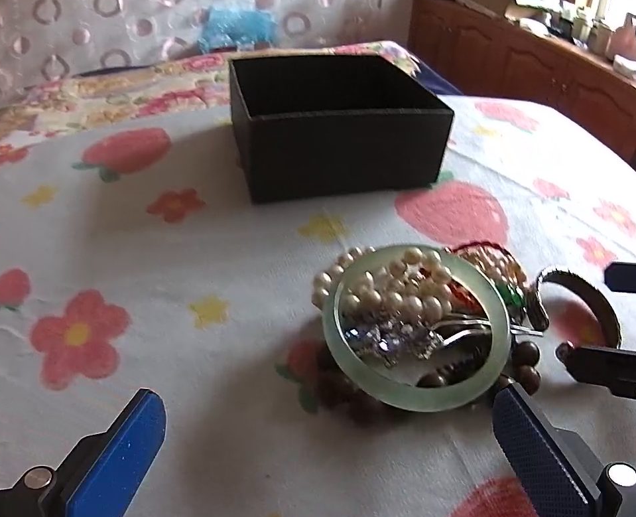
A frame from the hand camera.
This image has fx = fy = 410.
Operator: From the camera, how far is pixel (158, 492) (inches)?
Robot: 4.8in or so.
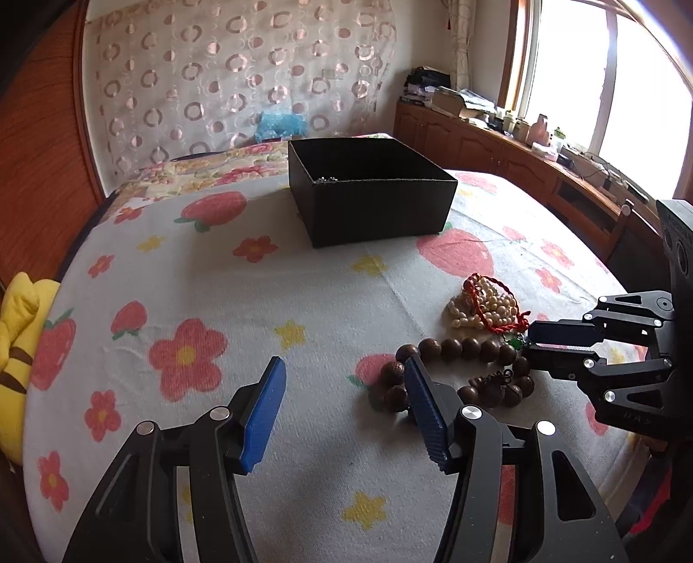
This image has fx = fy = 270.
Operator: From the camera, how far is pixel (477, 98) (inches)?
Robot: 50.3in or so.
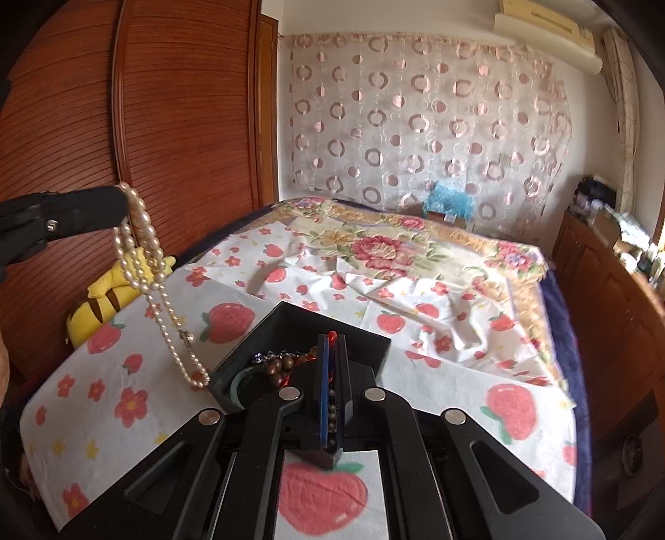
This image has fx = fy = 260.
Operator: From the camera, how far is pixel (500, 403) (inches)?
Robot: 8.7in or so.
